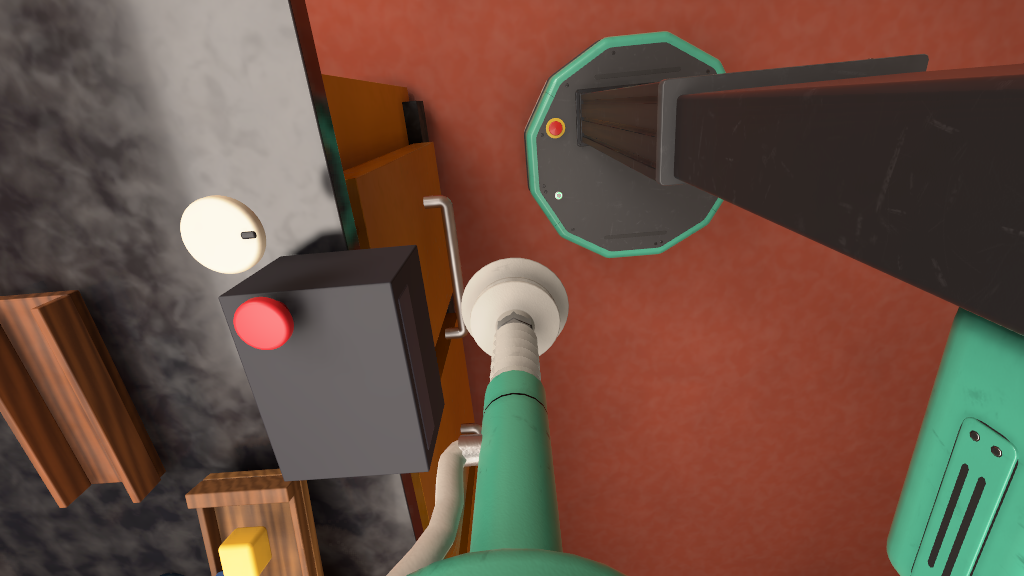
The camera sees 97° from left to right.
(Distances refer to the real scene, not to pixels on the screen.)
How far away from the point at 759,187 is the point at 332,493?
26.06 inches

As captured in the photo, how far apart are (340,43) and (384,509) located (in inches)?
47.84

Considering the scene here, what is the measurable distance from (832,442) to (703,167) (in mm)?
1883

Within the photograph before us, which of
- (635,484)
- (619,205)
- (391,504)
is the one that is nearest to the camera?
(391,504)

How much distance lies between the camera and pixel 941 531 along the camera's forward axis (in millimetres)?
223

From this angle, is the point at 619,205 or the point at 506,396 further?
the point at 619,205

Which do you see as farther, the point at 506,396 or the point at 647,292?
the point at 647,292

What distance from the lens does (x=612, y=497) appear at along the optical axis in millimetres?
1905

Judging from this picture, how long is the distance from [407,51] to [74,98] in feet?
3.151

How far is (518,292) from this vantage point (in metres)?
0.171

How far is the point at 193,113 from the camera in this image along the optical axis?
46.6 centimetres

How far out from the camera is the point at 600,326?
1605 mm

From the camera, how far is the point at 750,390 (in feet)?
5.591

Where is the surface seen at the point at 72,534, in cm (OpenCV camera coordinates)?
(-66.7, 37.4, 69.1)

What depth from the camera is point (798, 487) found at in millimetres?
1882

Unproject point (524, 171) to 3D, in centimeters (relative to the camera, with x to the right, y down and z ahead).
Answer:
(3.9, -36.0, 140.6)

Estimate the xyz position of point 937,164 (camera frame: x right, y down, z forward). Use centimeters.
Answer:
(17.9, -5.2, 19.1)

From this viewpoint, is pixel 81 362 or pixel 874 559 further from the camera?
pixel 874 559

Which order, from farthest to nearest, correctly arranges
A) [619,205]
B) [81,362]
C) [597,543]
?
[597,543] → [619,205] → [81,362]

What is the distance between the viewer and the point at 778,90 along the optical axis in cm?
30.6

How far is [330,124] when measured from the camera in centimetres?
50.0

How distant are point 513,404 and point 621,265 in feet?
4.772

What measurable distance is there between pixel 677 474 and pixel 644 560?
0.506m
